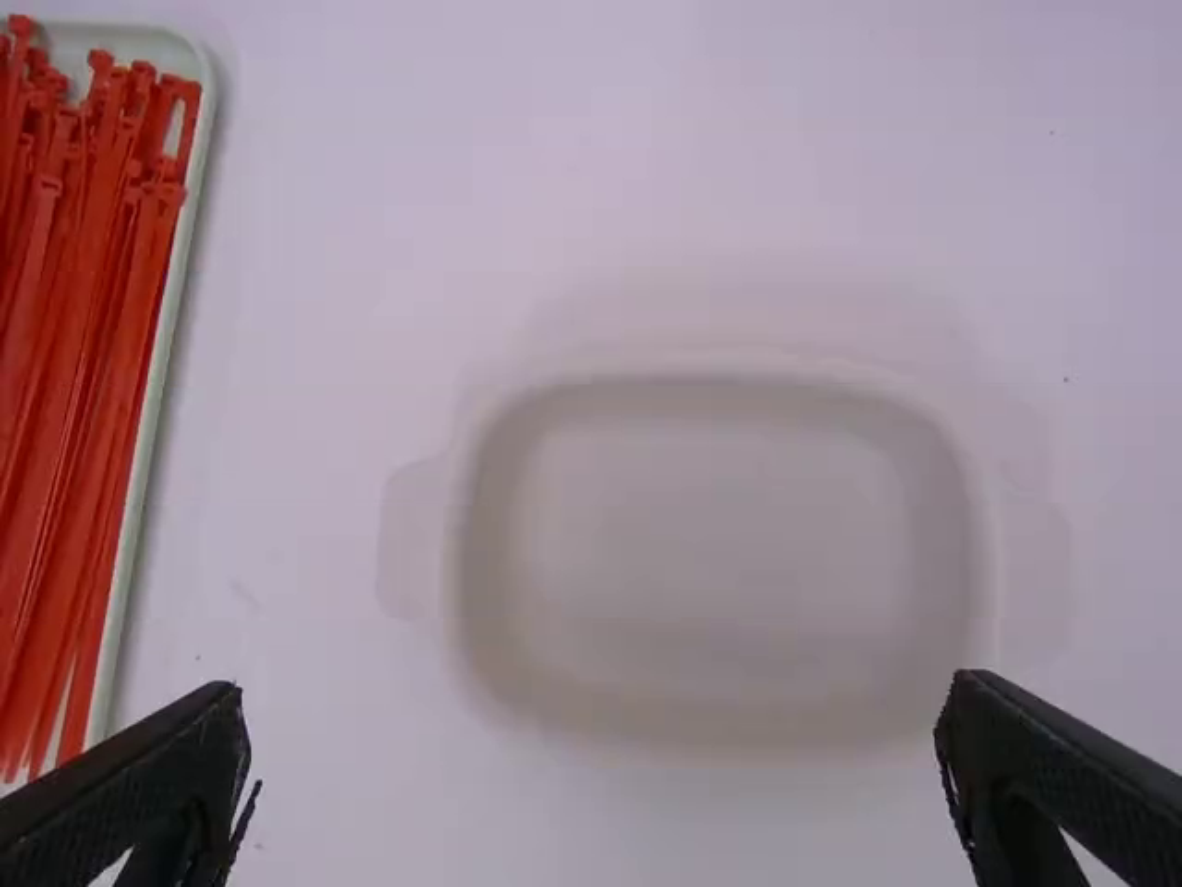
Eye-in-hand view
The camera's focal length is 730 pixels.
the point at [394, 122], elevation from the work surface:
0 mm
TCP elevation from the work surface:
201 mm
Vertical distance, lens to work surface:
299 mm
